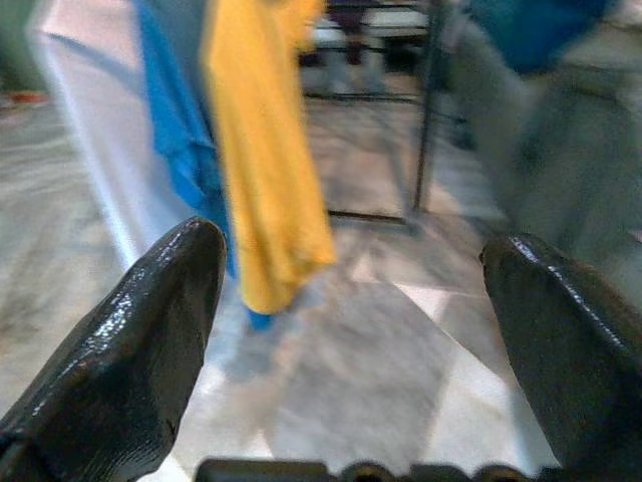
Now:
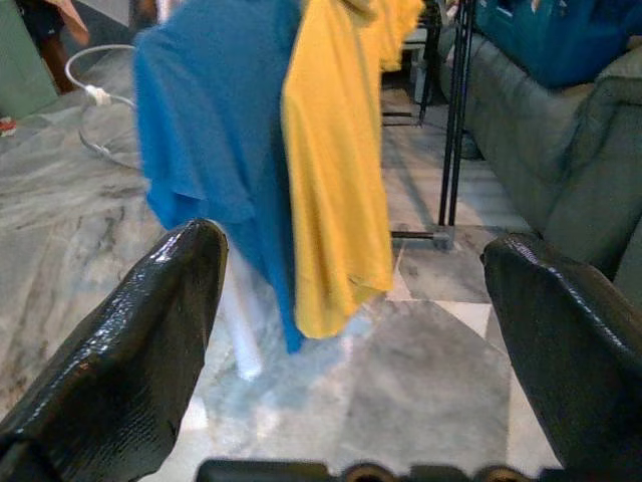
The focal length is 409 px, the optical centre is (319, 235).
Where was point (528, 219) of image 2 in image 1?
[505, 209]
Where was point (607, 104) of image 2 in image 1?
[566, 93]
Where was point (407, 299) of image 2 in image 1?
[370, 281]
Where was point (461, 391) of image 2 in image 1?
[401, 369]
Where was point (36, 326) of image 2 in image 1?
[33, 280]
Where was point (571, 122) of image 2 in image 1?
[534, 109]
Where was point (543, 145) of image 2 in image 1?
[511, 133]
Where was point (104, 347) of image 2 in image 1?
on the gripper
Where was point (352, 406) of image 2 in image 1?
[294, 374]
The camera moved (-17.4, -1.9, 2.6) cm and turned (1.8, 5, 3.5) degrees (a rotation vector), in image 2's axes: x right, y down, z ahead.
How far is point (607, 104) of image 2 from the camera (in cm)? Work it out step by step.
Match in image 1: (566, 93)
Lens distortion: small
With the camera's turn undone = (566, 93) rotated by (-1.8, -5, -3.5) degrees = (509, 100)
Parallax in x = 509 − 607 = -98 px
Pixels from centre = 509 − 319 = 190 px
Depth = (focal length × move right − pixels from centre × move ahead) ÷ parallax = (409 × (-17.4) − 190 × 2.6) ÷ (-98) = (-7116.6 − 494) ÷ (-98) = -7610.6 ÷ (-98) = 77.7 cm
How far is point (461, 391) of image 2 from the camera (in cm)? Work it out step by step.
Match in image 1: (401, 369)
Lens distortion: small
With the camera's turn undone = (401, 369) rotated by (-1.8, -5, -3.5) degrees = (373, 377)
Parallax in x = 373 − 461 = -88 px
Pixels from centre = 373 − 319 = 54 px
Depth = (focal length × move right − pixels from centre × move ahead) ÷ parallax = (409 × (-17.4) − 54 × 2.6) ÷ (-88) = (-7116.6 − 140.4) ÷ (-88) = -7257 ÷ (-88) = 82.5 cm
